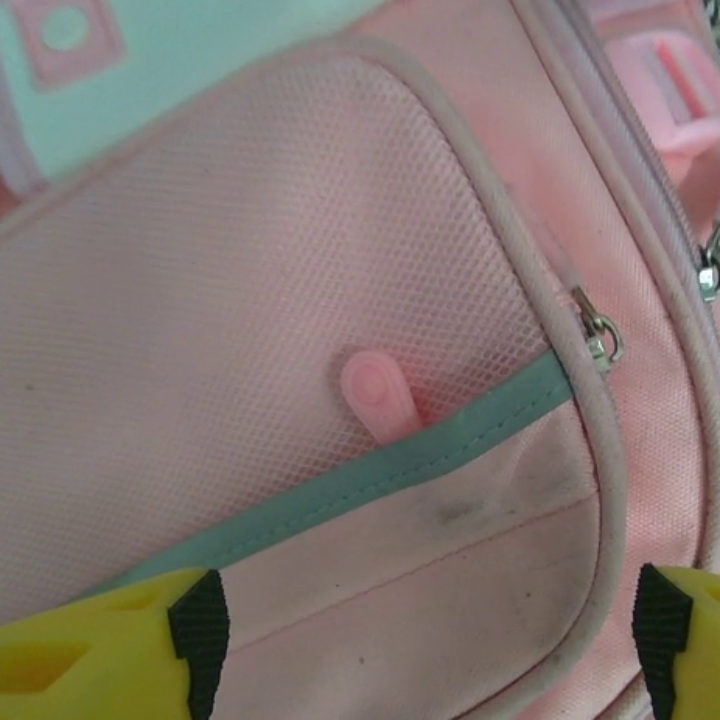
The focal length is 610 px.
**Question:** How does the arm need to move the fingertips, in the gripper frame, to reach the longer zip at column 711, row 280? Tell me briefly.
**Answer:** You'd move 6.2 centimetres right, 3.2 centimetres up and 6.0 centimetres forward.

